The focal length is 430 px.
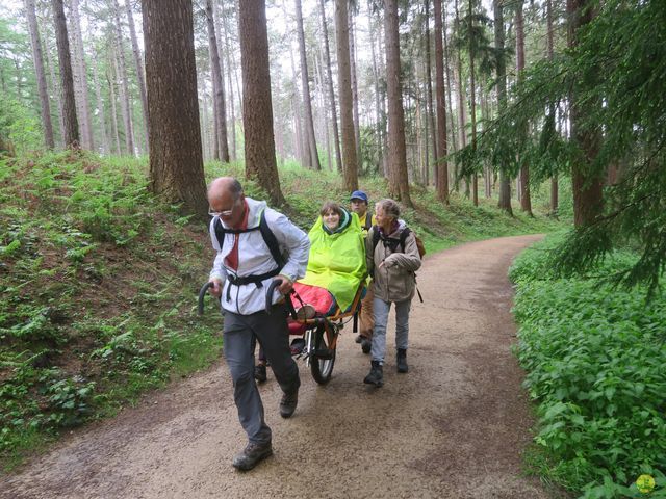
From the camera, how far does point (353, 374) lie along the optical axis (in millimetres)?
4832

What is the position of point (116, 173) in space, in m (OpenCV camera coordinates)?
(-4.68, -1.65, 9.27)

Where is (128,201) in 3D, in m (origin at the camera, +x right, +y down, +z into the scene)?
(-3.67, -0.87, 7.71)

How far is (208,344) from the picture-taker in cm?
573

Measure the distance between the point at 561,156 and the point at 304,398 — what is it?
3.61 m

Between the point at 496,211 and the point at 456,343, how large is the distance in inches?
868

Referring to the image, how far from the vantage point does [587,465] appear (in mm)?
2842

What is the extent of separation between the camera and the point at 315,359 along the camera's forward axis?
430cm

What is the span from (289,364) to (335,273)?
1.12 m

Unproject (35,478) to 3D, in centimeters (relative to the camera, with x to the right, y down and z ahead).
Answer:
(-226, 175, 327)

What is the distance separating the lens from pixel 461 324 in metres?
6.66

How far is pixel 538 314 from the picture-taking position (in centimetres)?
614

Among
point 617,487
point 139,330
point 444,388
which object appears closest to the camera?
point 617,487

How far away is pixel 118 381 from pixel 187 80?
6021mm

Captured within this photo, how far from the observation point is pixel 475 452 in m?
3.30

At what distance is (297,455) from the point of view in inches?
131

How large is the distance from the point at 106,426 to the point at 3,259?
9.61 ft

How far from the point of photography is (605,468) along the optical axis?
113 inches

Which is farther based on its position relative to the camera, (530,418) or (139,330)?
(139,330)

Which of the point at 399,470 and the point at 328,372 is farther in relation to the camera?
the point at 328,372

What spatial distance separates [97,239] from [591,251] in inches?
266

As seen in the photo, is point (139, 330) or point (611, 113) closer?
point (611, 113)

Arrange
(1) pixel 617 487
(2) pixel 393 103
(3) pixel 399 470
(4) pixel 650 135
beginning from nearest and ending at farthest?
(1) pixel 617 487 → (3) pixel 399 470 → (4) pixel 650 135 → (2) pixel 393 103
